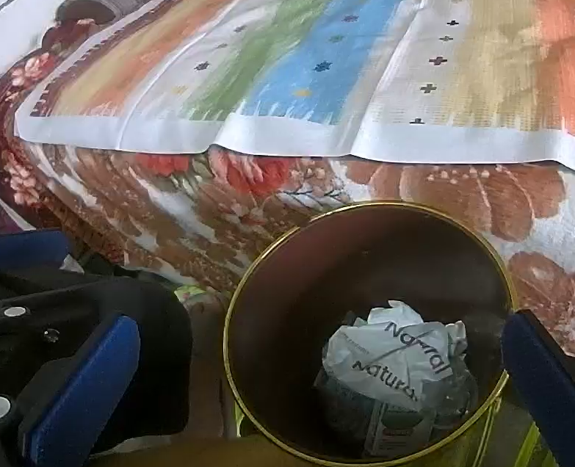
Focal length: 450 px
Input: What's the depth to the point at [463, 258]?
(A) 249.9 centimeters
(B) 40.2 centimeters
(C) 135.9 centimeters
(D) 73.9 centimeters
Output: (B)
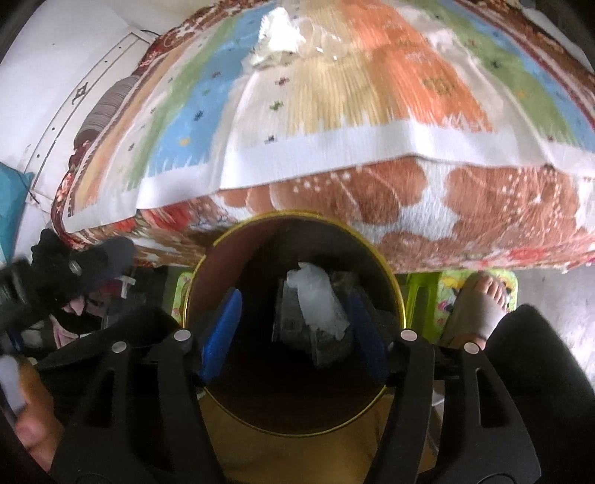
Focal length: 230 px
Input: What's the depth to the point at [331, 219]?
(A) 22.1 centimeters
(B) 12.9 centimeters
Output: (A)
